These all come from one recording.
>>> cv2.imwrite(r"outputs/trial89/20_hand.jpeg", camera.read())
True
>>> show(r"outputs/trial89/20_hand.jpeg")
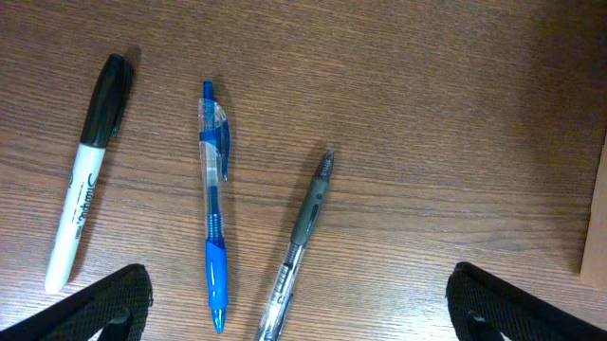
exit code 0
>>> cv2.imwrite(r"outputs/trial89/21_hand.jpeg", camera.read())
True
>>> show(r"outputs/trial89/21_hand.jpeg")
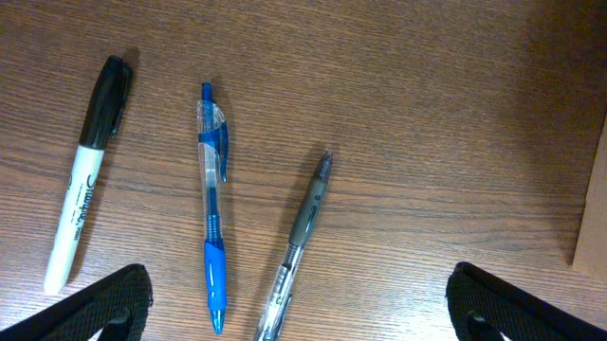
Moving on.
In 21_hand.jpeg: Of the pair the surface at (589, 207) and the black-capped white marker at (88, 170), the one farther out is the surface at (589, 207).
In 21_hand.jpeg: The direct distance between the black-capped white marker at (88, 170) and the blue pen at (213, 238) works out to 75 mm.
